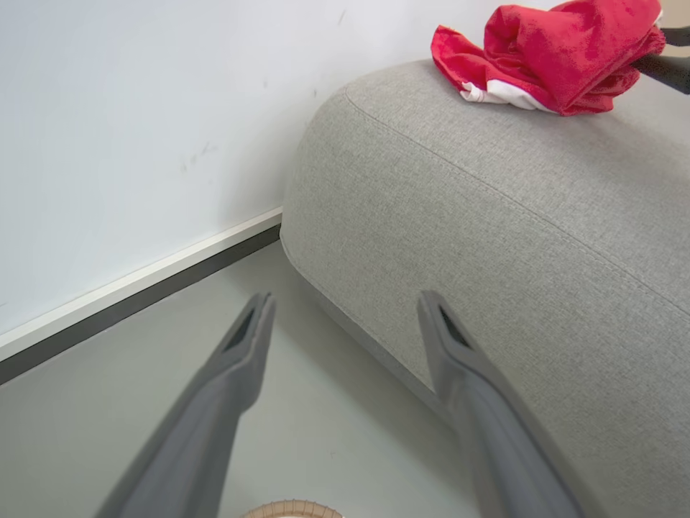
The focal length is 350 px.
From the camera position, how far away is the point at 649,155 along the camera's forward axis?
327mm

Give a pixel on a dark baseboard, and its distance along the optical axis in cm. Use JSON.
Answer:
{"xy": [83, 327], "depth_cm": 43.8}

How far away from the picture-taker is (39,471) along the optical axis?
33.6 centimetres

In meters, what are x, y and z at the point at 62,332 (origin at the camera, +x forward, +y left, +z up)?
(0.418, 0.354, -0.091)

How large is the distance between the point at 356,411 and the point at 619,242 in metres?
0.353

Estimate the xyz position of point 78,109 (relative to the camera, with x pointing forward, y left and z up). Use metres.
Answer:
(0.306, 0.238, 0.134)

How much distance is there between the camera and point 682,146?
34.8 centimetres

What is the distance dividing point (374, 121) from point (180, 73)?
0.205 meters

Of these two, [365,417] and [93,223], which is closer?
[93,223]

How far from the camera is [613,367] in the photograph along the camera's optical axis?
0.257 meters

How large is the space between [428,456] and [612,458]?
0.216 m

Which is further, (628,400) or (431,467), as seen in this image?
(431,467)

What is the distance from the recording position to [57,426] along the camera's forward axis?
1.214 ft

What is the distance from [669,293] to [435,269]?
0.552ft

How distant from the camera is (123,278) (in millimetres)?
449

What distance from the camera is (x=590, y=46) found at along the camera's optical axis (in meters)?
0.294

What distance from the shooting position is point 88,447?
1.191 ft

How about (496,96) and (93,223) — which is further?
(93,223)
